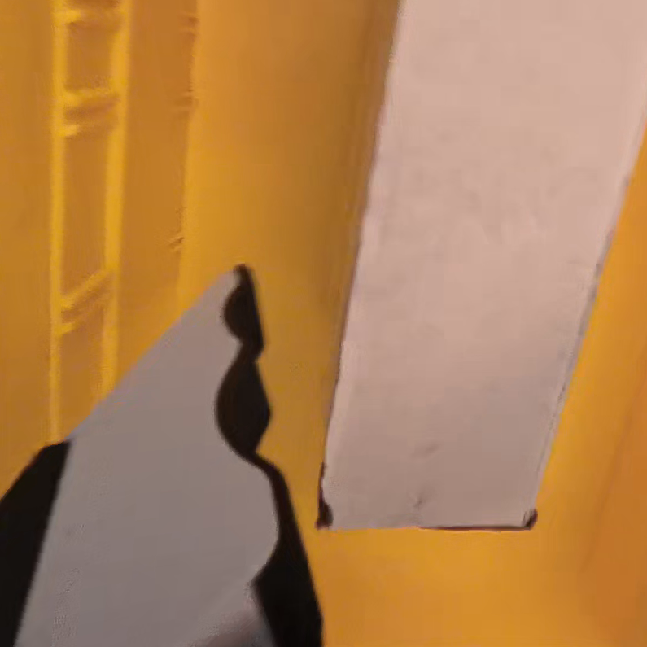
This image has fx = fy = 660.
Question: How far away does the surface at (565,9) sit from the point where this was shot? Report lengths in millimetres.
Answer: In camera coordinates, the surface at (565,9) has a depth of 110 millimetres.

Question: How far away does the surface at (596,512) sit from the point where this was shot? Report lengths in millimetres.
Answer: In camera coordinates, the surface at (596,512) has a depth of 276 millimetres.

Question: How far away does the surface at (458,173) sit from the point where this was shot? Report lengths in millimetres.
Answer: In camera coordinates, the surface at (458,173) has a depth of 121 millimetres.

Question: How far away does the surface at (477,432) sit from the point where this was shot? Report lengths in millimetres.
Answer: In camera coordinates, the surface at (477,432) has a depth of 143 millimetres.

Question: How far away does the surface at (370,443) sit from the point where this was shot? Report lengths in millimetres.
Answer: In camera coordinates, the surface at (370,443) has a depth of 143 millimetres.

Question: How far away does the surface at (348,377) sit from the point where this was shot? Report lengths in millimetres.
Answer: In camera coordinates, the surface at (348,377) has a depth of 137 millimetres.

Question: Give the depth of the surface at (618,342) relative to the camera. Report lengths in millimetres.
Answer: The depth at the surface at (618,342) is 247 millimetres.

